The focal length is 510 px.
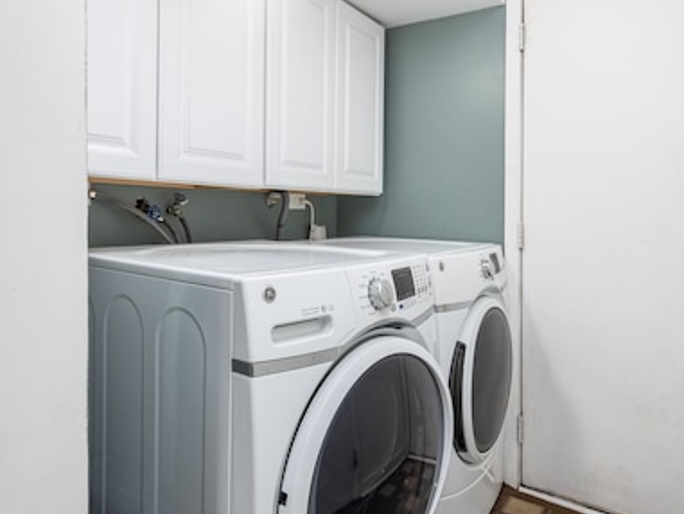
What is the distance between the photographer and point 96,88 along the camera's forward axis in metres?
1.27

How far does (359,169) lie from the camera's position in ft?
7.32

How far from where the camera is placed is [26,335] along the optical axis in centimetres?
66

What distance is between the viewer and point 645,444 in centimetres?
186

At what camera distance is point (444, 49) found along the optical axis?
7.33 feet

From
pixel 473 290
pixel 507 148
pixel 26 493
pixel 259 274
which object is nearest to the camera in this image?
pixel 26 493

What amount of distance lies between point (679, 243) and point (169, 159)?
68.2 inches

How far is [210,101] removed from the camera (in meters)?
1.55

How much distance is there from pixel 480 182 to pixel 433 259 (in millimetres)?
799

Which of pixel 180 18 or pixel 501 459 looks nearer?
pixel 180 18

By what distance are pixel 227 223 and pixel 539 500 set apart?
170cm

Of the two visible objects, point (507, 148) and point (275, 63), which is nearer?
point (275, 63)

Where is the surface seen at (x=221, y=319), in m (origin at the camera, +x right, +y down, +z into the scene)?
(-0.21, 0.11, 0.92)

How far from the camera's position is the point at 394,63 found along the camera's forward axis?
2.38 metres

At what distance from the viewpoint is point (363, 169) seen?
7.39 feet

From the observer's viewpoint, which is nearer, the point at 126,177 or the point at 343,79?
the point at 126,177

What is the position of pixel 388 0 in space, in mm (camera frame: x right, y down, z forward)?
(197, -1054, 2087)

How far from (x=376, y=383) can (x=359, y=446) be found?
0.14m

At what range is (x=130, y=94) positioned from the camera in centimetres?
135

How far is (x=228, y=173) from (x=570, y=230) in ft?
4.35

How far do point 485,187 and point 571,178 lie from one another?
34 cm

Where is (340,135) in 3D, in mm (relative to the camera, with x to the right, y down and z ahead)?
(-3, -498, 2093)

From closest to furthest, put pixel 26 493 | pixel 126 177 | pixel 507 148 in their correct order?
pixel 26 493 < pixel 126 177 < pixel 507 148
